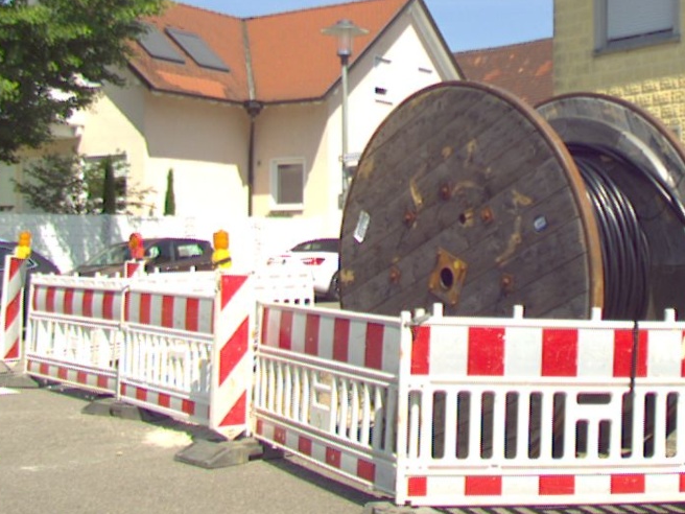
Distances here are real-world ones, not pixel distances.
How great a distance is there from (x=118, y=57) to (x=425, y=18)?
1232cm

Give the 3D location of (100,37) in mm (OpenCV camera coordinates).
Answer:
(-4558, -4072, 19860)

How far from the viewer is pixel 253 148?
97.4 feet

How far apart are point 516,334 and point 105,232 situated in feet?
58.8

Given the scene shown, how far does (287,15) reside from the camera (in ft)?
111

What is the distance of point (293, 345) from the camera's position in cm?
671

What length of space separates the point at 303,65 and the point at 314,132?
8.29ft

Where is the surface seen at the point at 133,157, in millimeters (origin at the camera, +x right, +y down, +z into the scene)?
(-5311, -2507, 26840)

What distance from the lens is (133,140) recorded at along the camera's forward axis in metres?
26.8

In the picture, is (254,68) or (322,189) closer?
(322,189)

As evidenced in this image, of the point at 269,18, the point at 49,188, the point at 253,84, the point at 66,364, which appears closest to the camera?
the point at 66,364

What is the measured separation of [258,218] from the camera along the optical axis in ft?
97.2

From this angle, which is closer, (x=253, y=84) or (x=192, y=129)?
(x=192, y=129)

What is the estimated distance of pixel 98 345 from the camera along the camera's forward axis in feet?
31.1

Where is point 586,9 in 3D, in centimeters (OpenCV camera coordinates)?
(447, -440, 1861)

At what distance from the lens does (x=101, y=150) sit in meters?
27.5

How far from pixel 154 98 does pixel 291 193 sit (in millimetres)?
5698

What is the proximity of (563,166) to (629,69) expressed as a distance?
12.8 m

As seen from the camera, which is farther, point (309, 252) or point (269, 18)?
point (269, 18)

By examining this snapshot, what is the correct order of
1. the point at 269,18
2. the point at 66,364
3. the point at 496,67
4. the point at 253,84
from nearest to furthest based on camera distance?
the point at 66,364
the point at 253,84
the point at 269,18
the point at 496,67

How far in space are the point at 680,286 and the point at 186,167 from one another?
22.3 meters

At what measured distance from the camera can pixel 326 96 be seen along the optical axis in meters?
27.4

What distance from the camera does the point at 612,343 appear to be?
5555 millimetres
